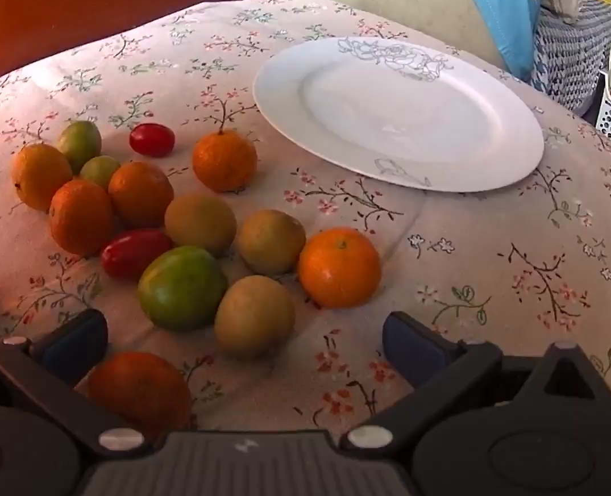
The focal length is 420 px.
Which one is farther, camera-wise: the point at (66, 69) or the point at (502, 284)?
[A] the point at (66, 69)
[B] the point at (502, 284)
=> A
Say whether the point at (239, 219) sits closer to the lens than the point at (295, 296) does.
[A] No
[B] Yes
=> A
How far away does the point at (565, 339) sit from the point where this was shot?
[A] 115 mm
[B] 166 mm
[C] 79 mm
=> B
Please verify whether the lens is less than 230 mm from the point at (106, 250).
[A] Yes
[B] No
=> A
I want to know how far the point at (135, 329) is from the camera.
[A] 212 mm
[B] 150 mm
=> B
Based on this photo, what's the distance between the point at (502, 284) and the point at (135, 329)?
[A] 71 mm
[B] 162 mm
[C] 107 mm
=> B
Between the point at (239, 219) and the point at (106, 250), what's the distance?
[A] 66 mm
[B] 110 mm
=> A
